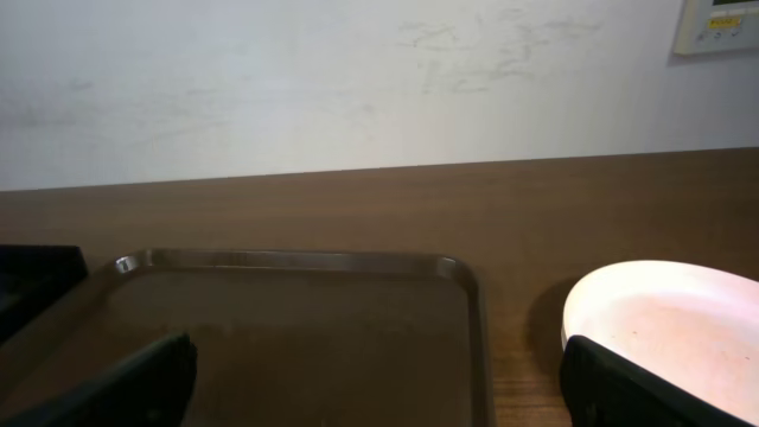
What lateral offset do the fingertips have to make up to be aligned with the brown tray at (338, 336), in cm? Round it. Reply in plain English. To line the gripper up with the brown tray at (338, 336), it needs to move 3 cm left.
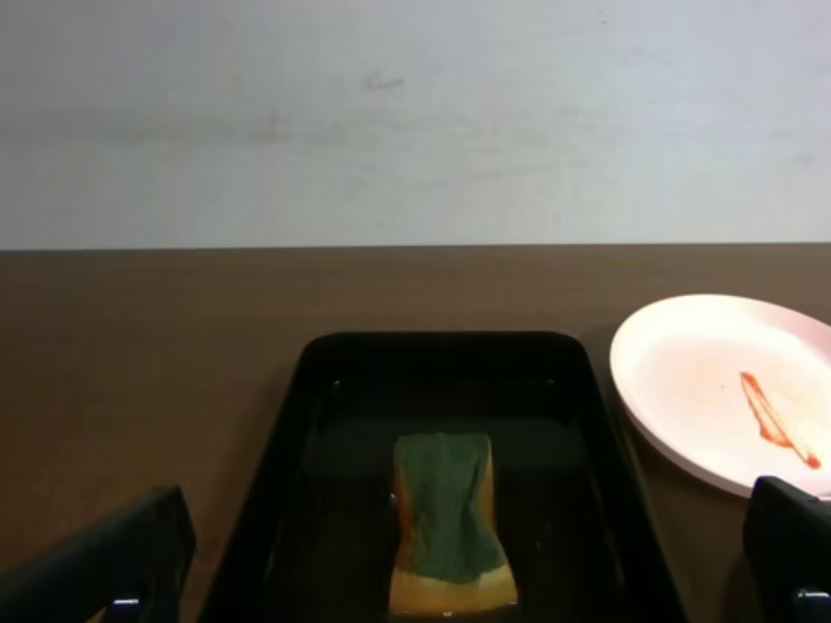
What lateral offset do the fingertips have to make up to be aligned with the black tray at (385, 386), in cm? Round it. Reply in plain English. To line the gripper up with the black tray at (385, 386), it needs to move 6 cm left.
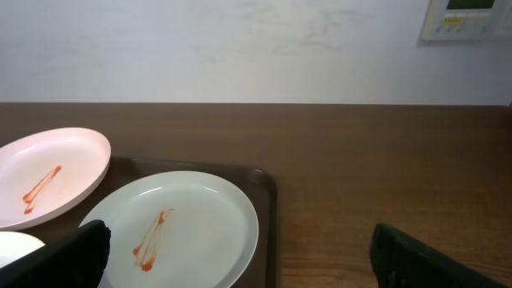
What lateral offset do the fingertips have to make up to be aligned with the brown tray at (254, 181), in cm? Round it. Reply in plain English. To line the gripper up with the brown tray at (254, 181), it needs to move 2 cm right.
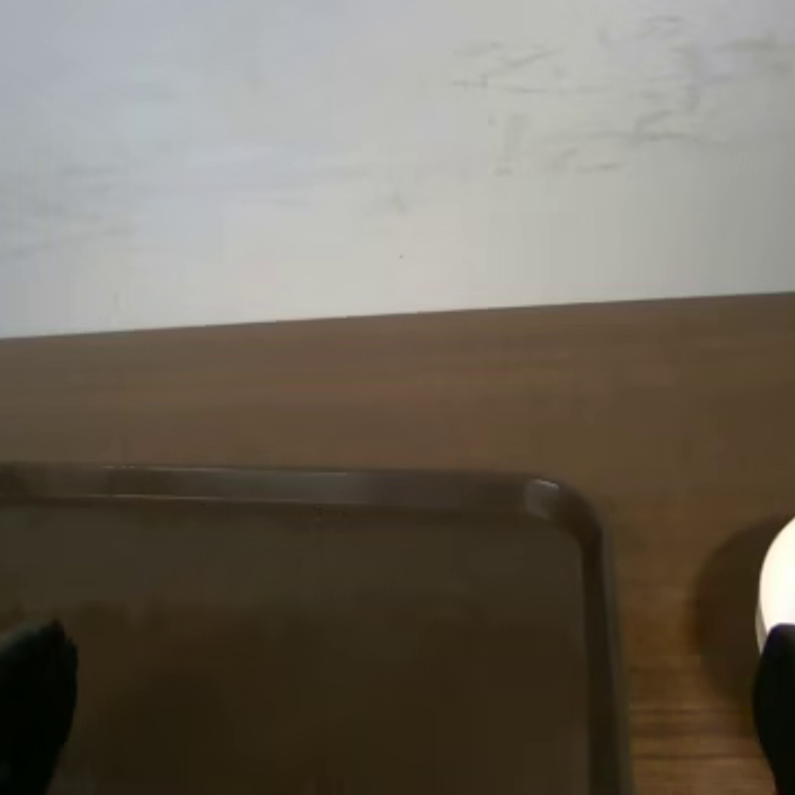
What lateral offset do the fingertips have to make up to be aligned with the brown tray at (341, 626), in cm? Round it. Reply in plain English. To line the gripper up with the brown tray at (341, 626), it needs to move 3 cm left.
